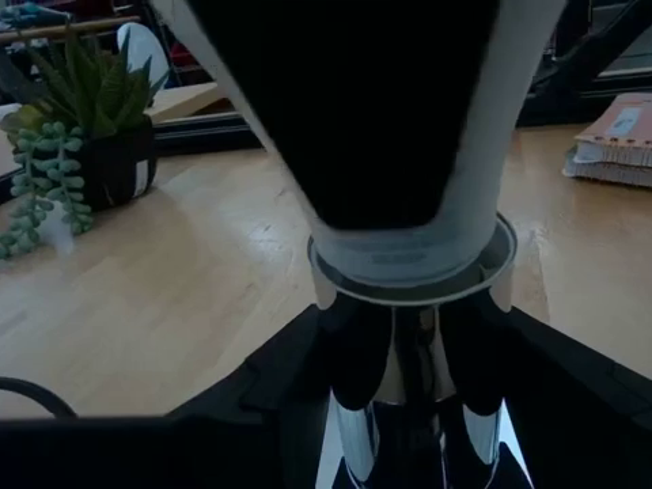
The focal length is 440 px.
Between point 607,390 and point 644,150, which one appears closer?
point 607,390

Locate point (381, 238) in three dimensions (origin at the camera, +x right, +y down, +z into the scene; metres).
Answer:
(0.009, -0.001, 0.067)

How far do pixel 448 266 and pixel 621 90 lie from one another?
36.1cm

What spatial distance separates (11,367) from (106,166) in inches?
6.84

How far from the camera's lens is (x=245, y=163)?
40.7cm

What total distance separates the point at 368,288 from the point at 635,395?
0.044 metres

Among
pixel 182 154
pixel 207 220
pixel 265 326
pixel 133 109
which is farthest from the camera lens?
pixel 182 154

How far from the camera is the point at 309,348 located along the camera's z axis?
81mm

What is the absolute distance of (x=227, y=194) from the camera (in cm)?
34.5

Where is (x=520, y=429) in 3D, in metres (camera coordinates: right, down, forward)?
(0.039, 0.037, 0.084)

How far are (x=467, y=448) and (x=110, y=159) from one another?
33.2cm

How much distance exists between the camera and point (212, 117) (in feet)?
1.639

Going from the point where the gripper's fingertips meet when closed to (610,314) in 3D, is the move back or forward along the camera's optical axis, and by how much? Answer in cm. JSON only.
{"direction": "forward", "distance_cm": 5.2}

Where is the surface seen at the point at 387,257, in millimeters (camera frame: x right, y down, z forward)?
(10, 2, 70)

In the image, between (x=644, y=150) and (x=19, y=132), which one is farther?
(x=19, y=132)

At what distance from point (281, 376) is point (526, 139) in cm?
32.1

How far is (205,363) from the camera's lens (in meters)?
0.184

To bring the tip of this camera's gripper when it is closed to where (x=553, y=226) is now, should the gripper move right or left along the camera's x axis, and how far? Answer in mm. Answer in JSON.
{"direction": "right", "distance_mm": 97}

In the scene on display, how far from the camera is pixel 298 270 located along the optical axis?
231mm

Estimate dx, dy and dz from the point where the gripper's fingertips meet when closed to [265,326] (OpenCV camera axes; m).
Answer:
(-0.048, 0.016, 0.088)

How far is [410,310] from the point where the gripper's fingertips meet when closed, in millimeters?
34

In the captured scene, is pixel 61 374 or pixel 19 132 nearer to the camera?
pixel 61 374

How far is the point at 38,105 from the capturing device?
1.088 ft

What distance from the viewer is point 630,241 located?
0.196 metres

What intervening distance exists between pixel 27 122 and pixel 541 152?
37.1 cm

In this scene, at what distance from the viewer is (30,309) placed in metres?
0.252

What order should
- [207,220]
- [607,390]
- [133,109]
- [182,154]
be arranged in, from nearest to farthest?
[607,390] < [207,220] < [133,109] < [182,154]
